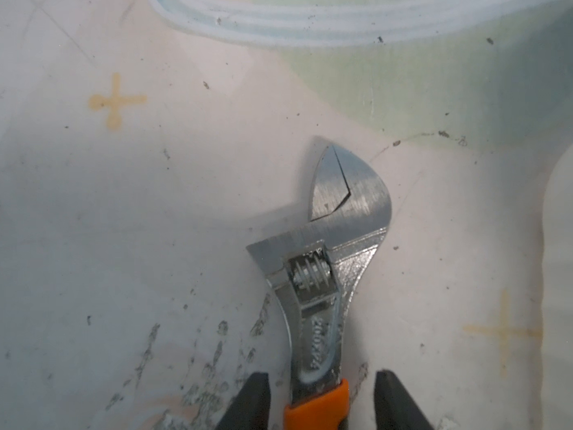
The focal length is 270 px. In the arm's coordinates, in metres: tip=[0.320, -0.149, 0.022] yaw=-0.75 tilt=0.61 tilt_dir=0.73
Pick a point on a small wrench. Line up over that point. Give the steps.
Small wrench: at (311, 261)
Where the gripper would land: (320, 372)
Error right in the image: about -0.004 m
Error up in the image: about 0.036 m
Image right, in the arm's axes = (cos(yaw), sin(yaw)) = (cos(-0.75), sin(-0.75)) = (0.732, -0.682)
Image up, in the arm's axes = (-sin(yaw), cos(yaw)) = (0.682, 0.732)
Move = error right * image right + error up * image up = -0.004 * (0.732, -0.682) + 0.036 * (0.682, 0.732) = (0.022, 0.029) m
Target = tip + move = (0.320, -0.149) + (0.022, 0.029) = (0.342, -0.120) m
Distance to move = sqrt(0.022^2 + 0.029^2) = 0.036 m
Lined up to begin with (within 0.02 m)? 0.036 >= 0.02, so no
